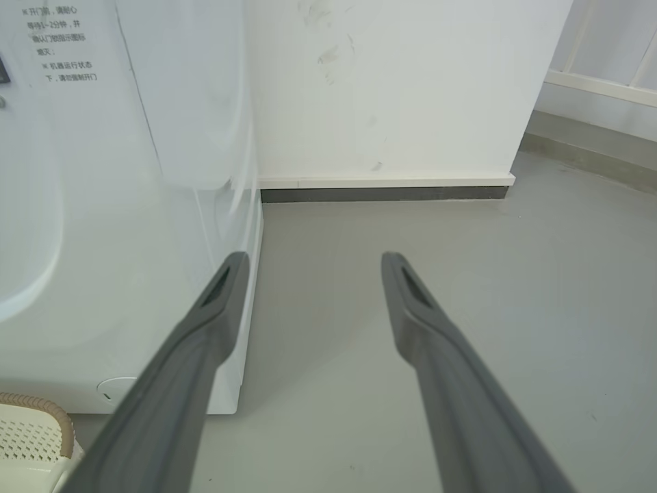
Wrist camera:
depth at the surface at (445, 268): 763 millimeters
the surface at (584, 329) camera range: 643 millimeters
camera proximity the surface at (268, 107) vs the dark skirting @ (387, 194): the surface at (268, 107)
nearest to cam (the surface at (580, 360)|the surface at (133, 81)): the surface at (133, 81)
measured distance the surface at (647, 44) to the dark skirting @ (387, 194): 991 millimeters
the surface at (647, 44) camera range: 1064 millimeters
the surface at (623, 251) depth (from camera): 820 millimeters
